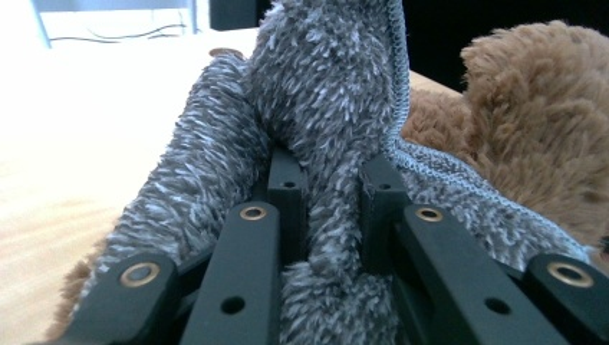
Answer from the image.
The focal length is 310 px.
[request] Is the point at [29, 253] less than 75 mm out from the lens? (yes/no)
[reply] no
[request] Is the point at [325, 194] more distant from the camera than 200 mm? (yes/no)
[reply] no
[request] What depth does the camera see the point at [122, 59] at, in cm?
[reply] From the lens, the point at [122, 59] is about 38.0 cm away.
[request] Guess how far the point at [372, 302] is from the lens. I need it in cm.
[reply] Along the camera's viewing axis, the point at [372, 302] is 8.1 cm out.
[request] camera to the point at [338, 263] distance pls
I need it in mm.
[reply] The depth of the point at [338, 263] is 82 mm.
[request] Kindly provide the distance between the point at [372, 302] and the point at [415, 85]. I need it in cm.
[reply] The direct distance between the point at [372, 302] and the point at [415, 85] works out to 45.6 cm.
